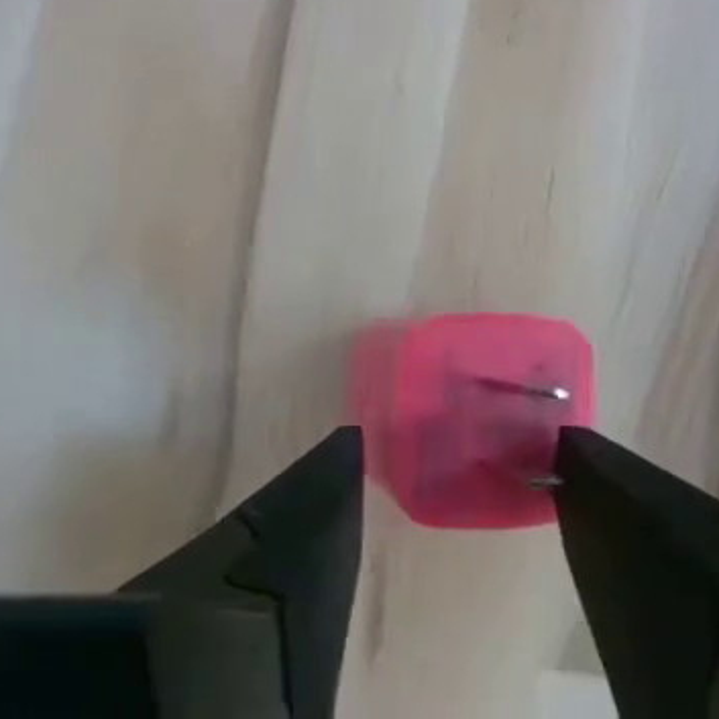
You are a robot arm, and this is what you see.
Q: From this vantage point, how far off is the small pink cube? Give it in cm. Tell me briefly.
A: Depth: 10.3 cm.
Q: Do you know how wide the small pink cube is? Give it in cm. Tell me briefly.
A: Maybe 3.4 cm.
